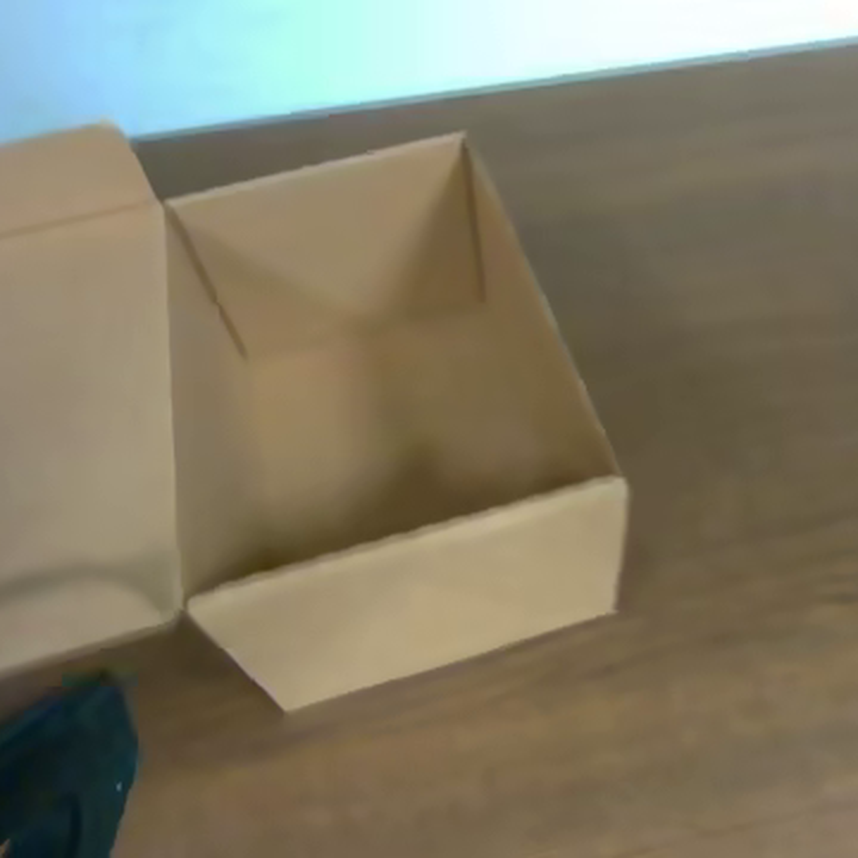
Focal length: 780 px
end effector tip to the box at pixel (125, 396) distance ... 0.223 metres
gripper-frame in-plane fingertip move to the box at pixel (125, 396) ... left 0.136 metres, down 0.034 metres
